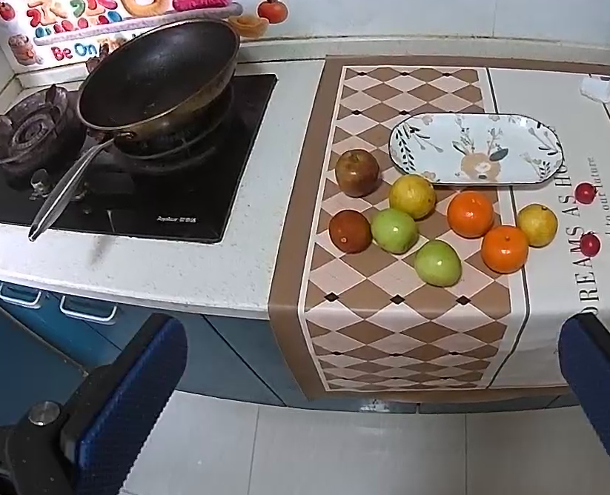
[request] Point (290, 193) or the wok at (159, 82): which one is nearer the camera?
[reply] point (290, 193)
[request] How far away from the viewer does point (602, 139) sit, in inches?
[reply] 25.5 in
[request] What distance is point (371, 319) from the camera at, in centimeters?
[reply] 56.8 cm
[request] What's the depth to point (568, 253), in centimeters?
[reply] 55.2 cm
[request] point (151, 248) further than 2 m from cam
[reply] nope
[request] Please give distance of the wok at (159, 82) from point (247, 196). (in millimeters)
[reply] 318 mm
